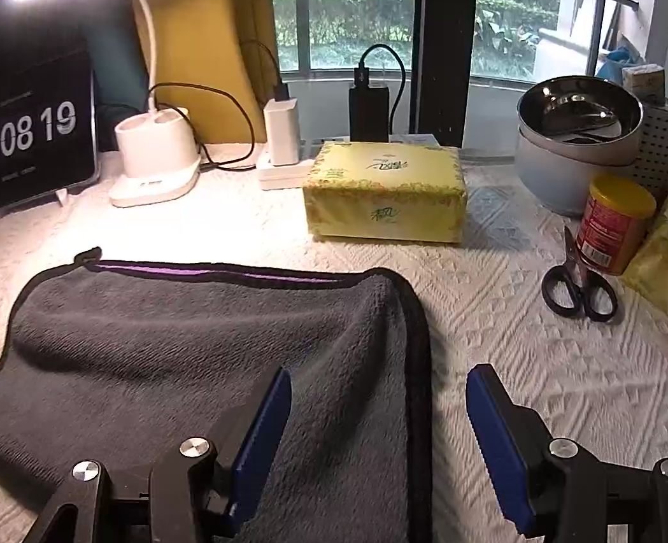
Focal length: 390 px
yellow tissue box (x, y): column 386, row 189
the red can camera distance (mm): 227
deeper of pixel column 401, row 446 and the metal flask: No metal flask visible
